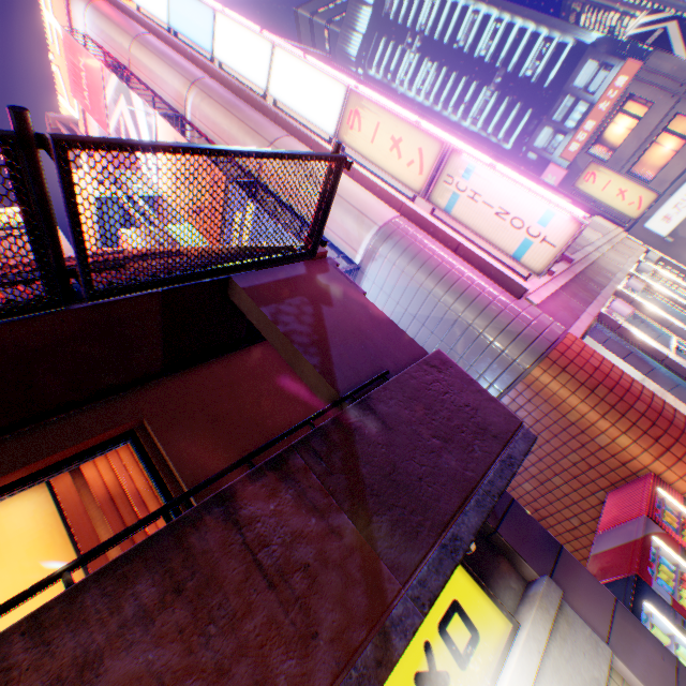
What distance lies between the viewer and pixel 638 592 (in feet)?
13.4

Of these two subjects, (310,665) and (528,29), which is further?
(528,29)

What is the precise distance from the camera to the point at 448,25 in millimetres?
51656

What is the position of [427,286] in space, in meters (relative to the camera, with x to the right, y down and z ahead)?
(1.87, -1.25, 7.64)

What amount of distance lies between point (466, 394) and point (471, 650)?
6.45 ft

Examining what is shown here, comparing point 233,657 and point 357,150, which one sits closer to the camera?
point 233,657

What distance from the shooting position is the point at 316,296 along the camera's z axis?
3771 millimetres

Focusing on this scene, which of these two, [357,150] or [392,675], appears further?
[357,150]

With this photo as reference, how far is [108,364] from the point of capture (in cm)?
324

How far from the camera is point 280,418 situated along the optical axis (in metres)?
3.96

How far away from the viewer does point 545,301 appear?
781cm

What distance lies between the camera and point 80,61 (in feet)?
47.6

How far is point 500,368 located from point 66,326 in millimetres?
6942

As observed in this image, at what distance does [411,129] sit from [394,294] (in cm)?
413

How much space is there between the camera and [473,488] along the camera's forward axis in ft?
8.32

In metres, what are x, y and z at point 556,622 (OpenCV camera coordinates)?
(1.84, 2.40, 2.95)

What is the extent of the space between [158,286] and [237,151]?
4.26 ft

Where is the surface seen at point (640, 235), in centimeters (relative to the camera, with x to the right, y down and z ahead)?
(2056, -744, 2370)

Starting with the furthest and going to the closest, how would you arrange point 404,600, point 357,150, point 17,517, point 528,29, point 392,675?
point 528,29, point 357,150, point 17,517, point 392,675, point 404,600

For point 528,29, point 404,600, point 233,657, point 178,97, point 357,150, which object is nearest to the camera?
point 233,657

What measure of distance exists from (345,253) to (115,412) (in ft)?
22.0

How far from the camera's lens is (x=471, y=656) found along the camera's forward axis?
259 cm

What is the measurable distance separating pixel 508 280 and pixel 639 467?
404 centimetres
